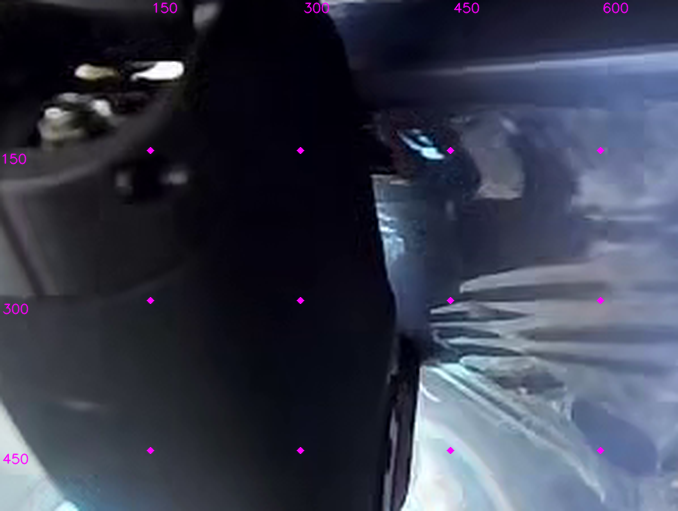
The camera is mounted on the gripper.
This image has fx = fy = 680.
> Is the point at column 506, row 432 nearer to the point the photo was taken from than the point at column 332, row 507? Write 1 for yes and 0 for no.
0
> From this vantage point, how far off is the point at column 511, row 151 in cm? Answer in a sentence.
The point at column 511, row 151 has a depth from the camera of 8.1 cm.
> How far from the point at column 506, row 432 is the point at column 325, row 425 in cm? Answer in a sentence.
The direct distance between the point at column 325, row 425 and the point at column 506, row 432 works out to 5.4 cm.
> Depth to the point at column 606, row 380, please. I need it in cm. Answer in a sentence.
Along the camera's viewing axis, the point at column 606, row 380 is 10.6 cm out.
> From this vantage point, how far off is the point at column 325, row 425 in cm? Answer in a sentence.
In camera coordinates, the point at column 325, row 425 has a depth of 8.2 cm.
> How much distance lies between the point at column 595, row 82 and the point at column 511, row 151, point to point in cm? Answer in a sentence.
The real-world distance between the point at column 595, row 82 and the point at column 511, row 151 is approximately 1.4 cm.
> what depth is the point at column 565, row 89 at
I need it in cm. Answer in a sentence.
Relative to the camera, the point at column 565, row 89 sits at a depth of 7.3 cm.
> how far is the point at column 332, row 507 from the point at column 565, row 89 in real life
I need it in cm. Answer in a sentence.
A string stretched from the point at column 565, row 89 to the point at column 332, row 507 would measure 5.6 cm.
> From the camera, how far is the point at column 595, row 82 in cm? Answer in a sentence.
From the viewpoint of this photo, the point at column 595, row 82 is 7.0 cm away.
